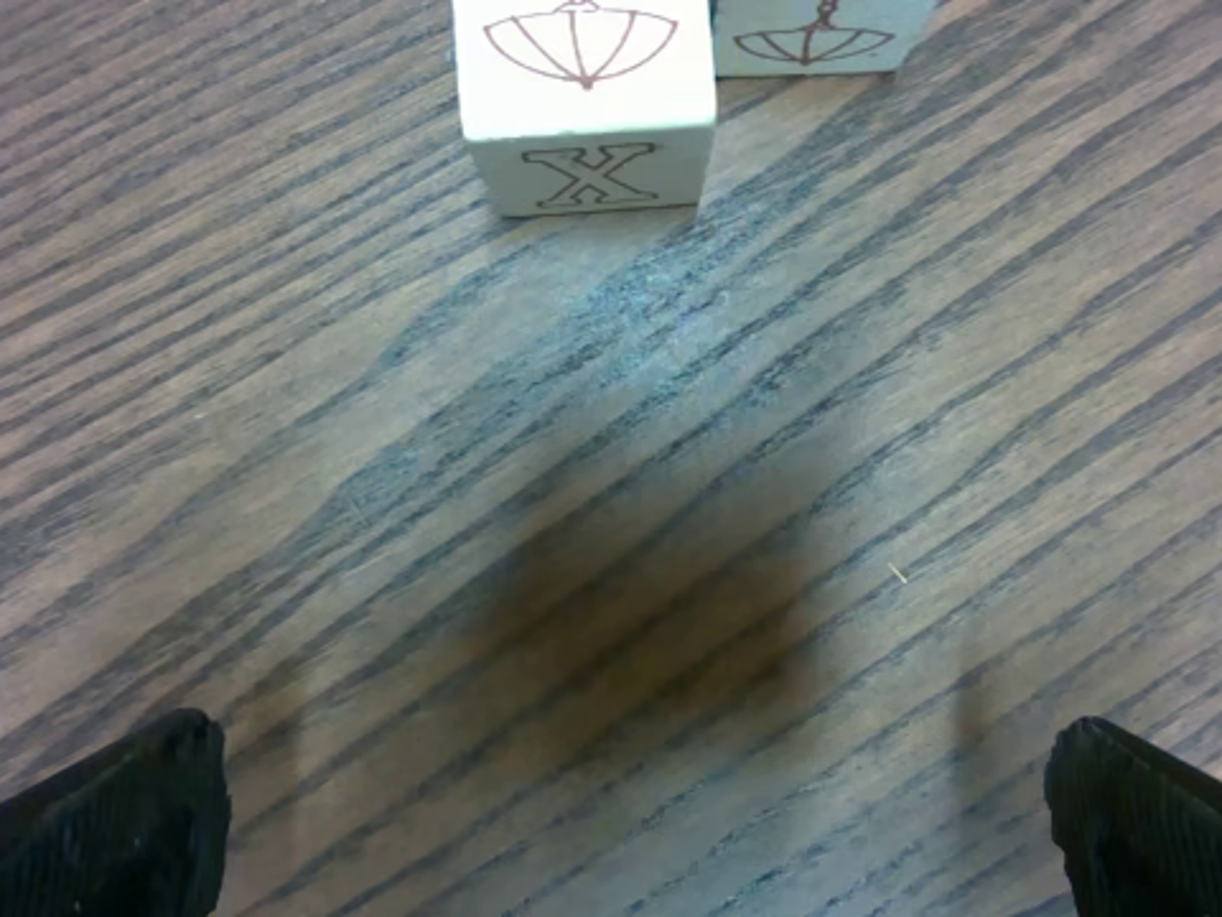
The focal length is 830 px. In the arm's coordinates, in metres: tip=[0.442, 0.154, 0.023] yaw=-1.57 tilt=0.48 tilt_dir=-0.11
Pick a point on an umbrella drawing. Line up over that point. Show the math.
Umbrella drawing: pixel (581, 42)
Spot straight below the gripper: (647, 701)
Error right in the picture ≈ -0.008 m
Error up in the picture ≈ 0.082 m
Picture right, in the arm's axes = (cos(yaw), sin(yaw)) = (cos(-1.57), sin(-1.57)) = (0.001, -1.000)
Picture up, in the arm's axes = (-sin(yaw), cos(yaw)) = (1.000, 0.001)
Move = error right × picture right + error up × picture up = -0.008 × (0.001, -1.000) + 0.082 × (1.000, 0.001) = (0.082, 0.008) m
Target = tip + move = (0.442, 0.154) + (0.082, 0.008) = (0.524, 0.162) m
Length of the move = √(0.082² + 0.008²) = 0.082 m
Already lined up (within 0.02 m)? 0.082 ≥ 0.02, so no
